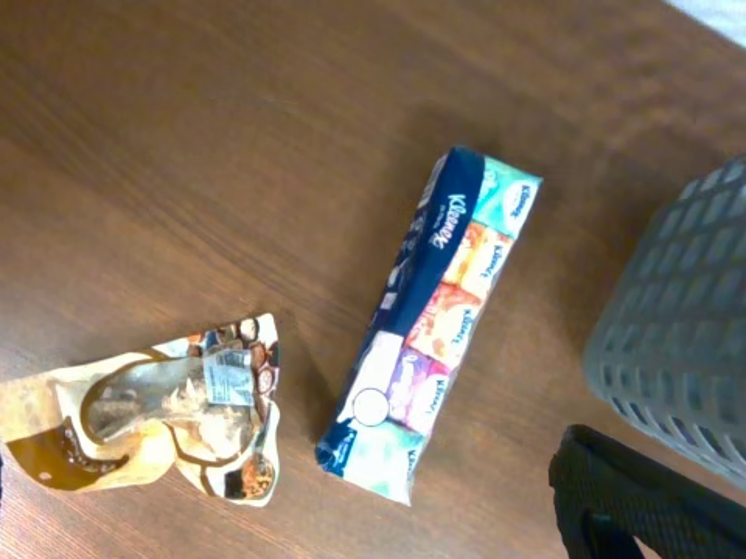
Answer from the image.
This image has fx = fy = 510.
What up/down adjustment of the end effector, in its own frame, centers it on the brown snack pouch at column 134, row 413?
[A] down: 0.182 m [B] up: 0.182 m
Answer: A
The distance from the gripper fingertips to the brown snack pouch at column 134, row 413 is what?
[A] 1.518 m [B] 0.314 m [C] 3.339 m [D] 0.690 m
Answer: B
